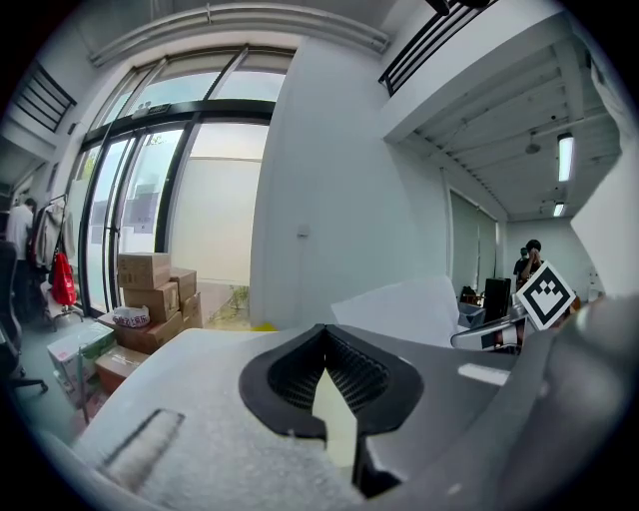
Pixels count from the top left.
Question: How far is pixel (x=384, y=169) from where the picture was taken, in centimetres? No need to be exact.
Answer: The depth is 135 cm.

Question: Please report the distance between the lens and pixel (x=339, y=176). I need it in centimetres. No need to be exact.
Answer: That's 120 cm.

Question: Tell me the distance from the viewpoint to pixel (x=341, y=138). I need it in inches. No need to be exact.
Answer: About 48 in from the camera.

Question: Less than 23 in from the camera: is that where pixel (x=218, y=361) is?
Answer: yes

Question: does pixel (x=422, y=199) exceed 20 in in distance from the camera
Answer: yes

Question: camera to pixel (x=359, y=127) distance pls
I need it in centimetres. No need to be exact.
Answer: Looks like 127 cm.

